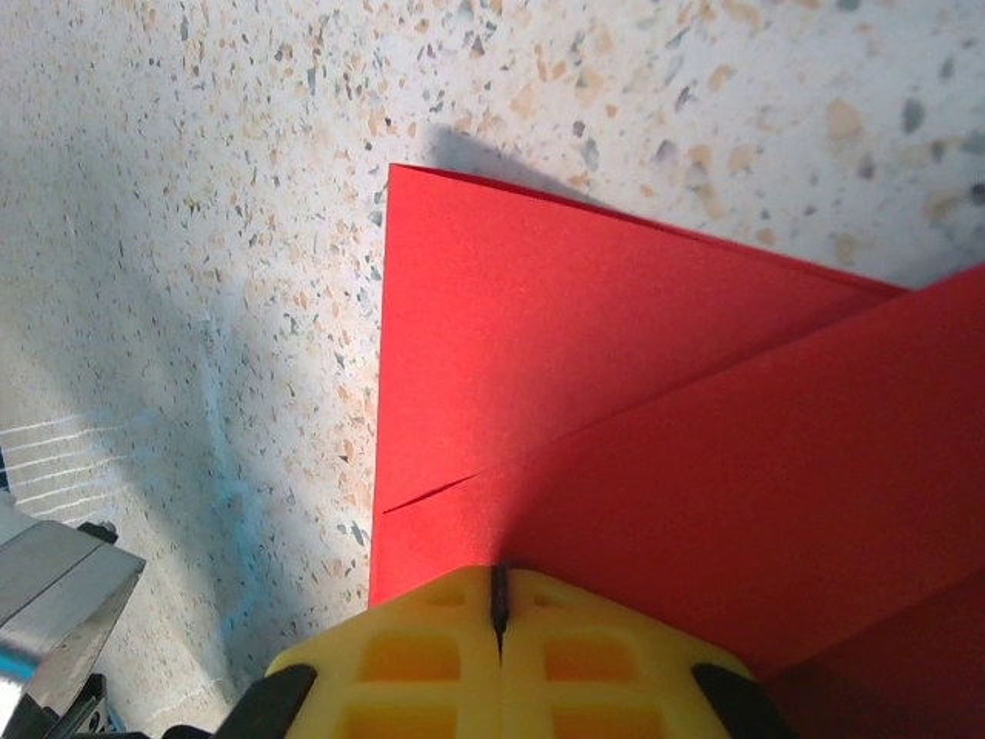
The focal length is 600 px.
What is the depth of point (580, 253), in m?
0.070
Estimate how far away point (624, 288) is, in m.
0.067
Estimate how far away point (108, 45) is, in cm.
16.7
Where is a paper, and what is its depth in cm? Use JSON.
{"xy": [724, 438], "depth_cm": 6.1}
